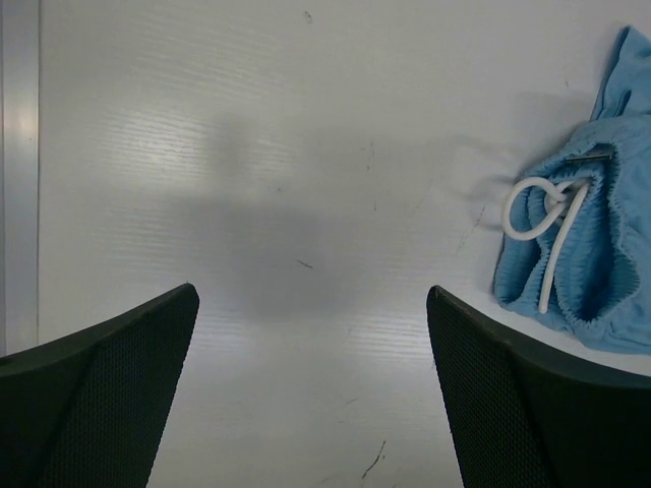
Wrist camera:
Q1. What advance is still needed to bring the fingertips level with the white drawstring at (548, 220), in centimeters?
A1. 12.2

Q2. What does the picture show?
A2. A robot gripper's two dark fingers are over a scuffed, pale surface, with a blue piece of fabric and a white cord at the right.

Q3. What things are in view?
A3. Two dark gripper fingers, a pale scuffed surface, a blue cloth item with a white cord, and a strip along the left edge.

Q4. What left-right shift would put the TCP in line with the white drawstring at (548, 220), in centimeters?
A4. right by 17.1

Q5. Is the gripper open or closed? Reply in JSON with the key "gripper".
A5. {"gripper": "open"}

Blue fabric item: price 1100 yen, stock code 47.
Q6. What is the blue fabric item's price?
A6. The blue fabric item's price is 1100 yen.

